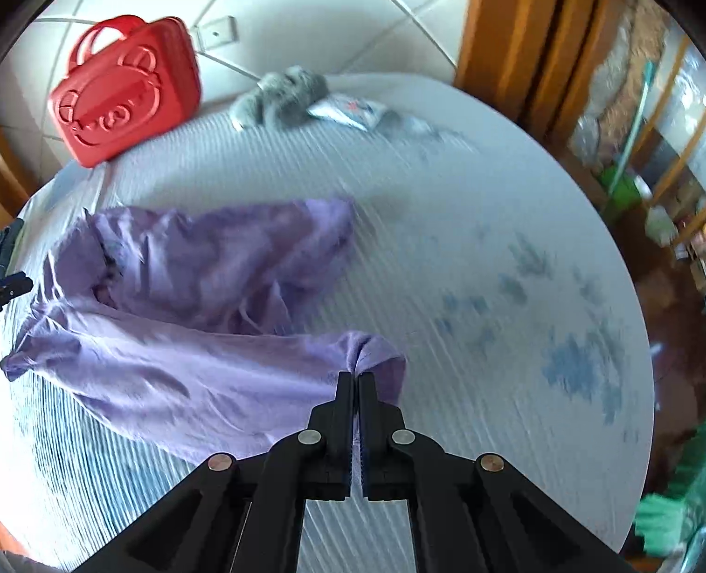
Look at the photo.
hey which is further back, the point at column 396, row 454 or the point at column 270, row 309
the point at column 270, row 309
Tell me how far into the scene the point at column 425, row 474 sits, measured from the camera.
roughly 5.9cm
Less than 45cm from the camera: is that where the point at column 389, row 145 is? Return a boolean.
true
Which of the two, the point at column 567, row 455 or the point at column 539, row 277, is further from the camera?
the point at column 539, row 277
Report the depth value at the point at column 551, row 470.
roughly 16.3cm
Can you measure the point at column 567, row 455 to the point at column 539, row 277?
roughly 17.9cm
